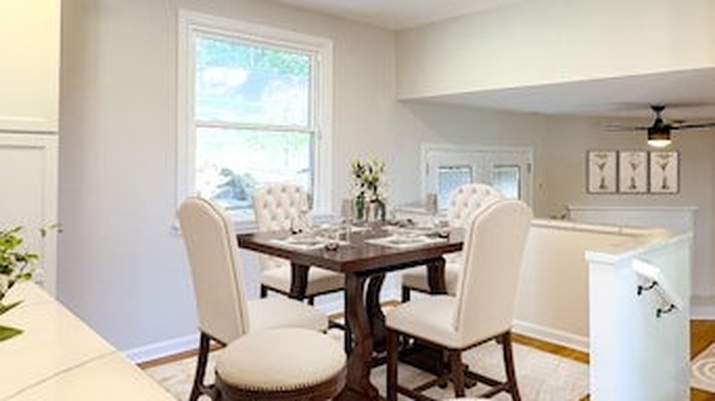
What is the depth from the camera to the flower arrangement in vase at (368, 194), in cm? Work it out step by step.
Edge pixels: (368, 159), (369, 222)
True size parallel to the image plane ≈ 38.4 cm
Apparent size = √((369 − 368)² + (222 − 159)²) = 63 px
Focal length ≈ 530 px
Depth = focal length × true size ÷ apparent size = 530 × 38.4 ÷ 63 = 323.0 cm
